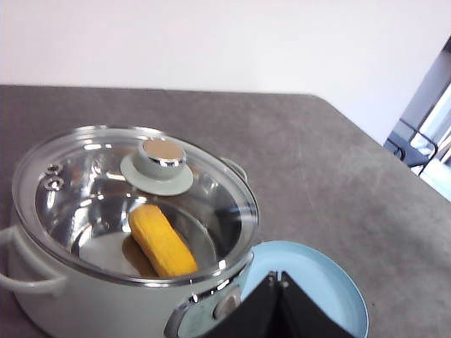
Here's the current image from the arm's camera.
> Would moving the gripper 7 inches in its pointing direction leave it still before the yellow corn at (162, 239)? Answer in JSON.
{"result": true}
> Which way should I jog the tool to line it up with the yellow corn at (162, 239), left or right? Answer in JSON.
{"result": "left"}
